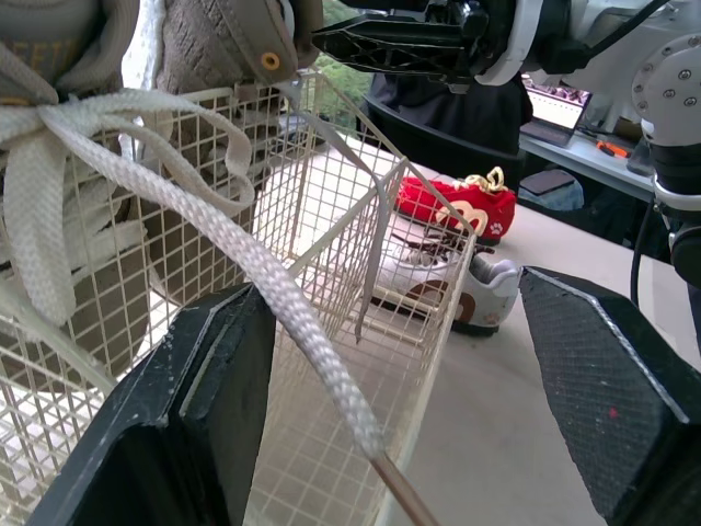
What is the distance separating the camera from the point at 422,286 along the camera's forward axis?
0.38 meters

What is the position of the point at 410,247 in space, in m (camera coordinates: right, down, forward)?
(0.047, -0.014, 0.388)

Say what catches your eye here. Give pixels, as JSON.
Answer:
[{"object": "dangling lace", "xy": [218, 235]}]

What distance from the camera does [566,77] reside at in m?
0.24

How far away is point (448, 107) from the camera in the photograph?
0.85 metres

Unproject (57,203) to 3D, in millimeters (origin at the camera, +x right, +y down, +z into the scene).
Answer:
(-74, -15, 106)

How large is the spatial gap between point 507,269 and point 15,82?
0.35 m

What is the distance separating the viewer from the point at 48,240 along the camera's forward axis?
105mm

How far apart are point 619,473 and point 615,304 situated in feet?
0.09

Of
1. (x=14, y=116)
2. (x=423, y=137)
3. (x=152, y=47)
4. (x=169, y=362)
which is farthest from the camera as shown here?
(x=423, y=137)

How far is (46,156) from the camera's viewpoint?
10.2cm

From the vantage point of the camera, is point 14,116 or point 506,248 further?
point 506,248

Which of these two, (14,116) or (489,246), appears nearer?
(14,116)

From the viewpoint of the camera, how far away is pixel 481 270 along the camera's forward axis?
0.39 m

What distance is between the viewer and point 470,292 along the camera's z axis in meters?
0.37

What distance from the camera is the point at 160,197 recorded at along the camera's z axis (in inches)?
3.42

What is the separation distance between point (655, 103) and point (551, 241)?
0.38 m
